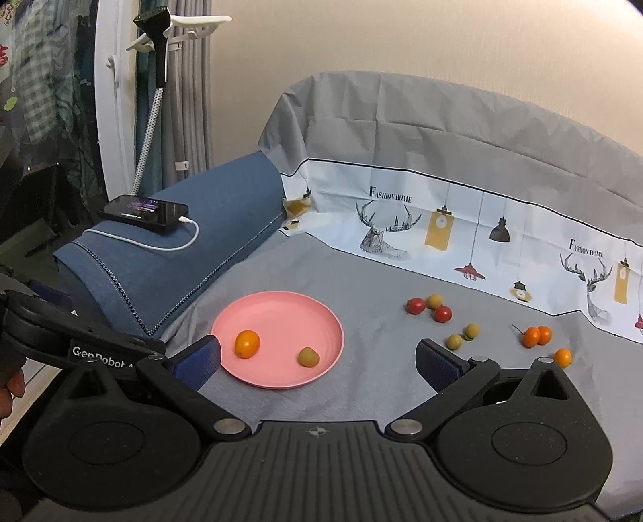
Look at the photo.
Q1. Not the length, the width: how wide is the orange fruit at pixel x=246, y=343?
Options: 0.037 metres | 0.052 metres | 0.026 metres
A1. 0.037 metres

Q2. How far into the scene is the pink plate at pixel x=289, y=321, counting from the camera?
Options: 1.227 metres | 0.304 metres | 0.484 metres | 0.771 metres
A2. 0.484 metres

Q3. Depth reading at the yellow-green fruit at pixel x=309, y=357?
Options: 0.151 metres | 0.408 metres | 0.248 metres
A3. 0.408 metres

